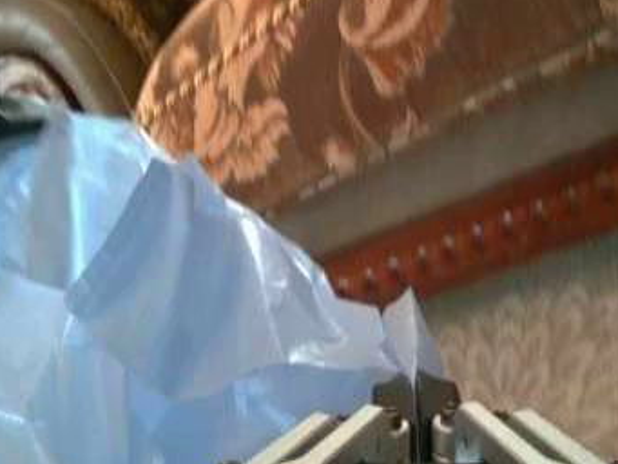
The surface at column 180, row 11 appears at a camera distance of 90.9 cm.
The surface at column 263, row 44 sits 67.6 cm from the camera.
Checking the surface at column 539, row 37 against the surface at column 617, row 167, the farther from the camera turns out to be the surface at column 617, row 167.
From the viewpoint of this photo, the surface at column 450, row 173 is 73.3 cm away.
